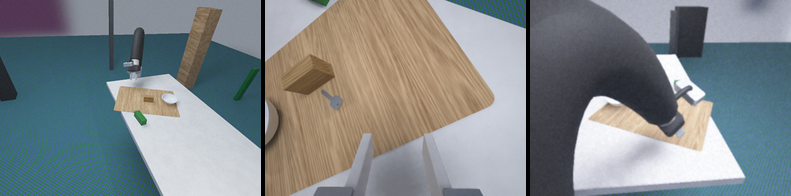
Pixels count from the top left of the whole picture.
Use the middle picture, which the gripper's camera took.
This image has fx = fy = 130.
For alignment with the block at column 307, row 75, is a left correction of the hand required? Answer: yes
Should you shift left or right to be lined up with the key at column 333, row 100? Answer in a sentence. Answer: To center on the key at column 333, row 100, the arm must translate left.
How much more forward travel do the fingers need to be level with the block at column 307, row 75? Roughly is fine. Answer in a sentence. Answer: In the pointing direction, the distance still to close between the jaws and the block at column 307, row 75 is 11 centimetres.
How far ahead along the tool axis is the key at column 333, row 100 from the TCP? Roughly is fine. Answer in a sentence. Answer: The forward offset of the key at column 333, row 100 from the gripper's fingertips along the gripper's axis is 11 centimetres.
